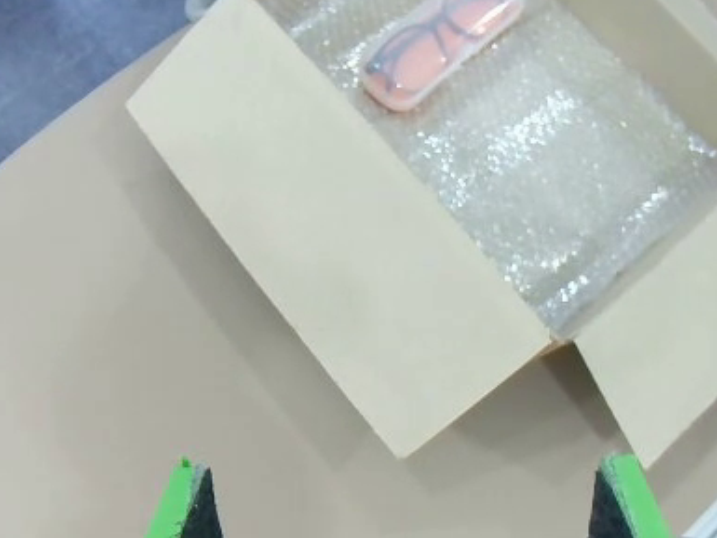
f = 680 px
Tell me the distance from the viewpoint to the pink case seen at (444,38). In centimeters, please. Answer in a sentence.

From where the picture was taken, the pink case seen at (444,38) is about 52.8 centimeters away.

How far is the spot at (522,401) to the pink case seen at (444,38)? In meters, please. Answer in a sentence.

The distance separating the spot at (522,401) and the pink case seen at (444,38) is roughly 0.295 meters.

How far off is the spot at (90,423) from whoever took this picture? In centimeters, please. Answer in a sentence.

Looking through the camera, the spot at (90,423) is about 48.0 centimeters away.

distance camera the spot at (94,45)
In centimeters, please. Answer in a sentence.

The spot at (94,45) appears at a camera distance of 161.3 centimeters.

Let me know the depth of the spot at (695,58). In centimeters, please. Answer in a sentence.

The camera sees the spot at (695,58) at a depth of 47.7 centimeters.

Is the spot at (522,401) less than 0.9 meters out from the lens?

yes

